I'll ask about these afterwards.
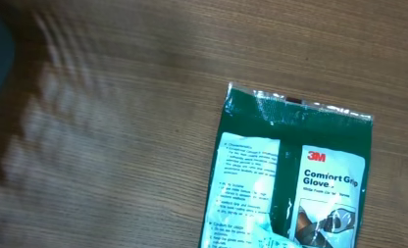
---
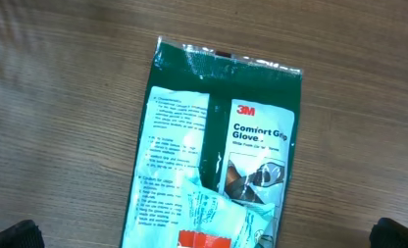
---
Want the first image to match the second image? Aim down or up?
down

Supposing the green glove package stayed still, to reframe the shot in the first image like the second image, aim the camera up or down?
down

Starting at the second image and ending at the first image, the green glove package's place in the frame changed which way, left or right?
right

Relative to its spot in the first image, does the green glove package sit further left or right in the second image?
left

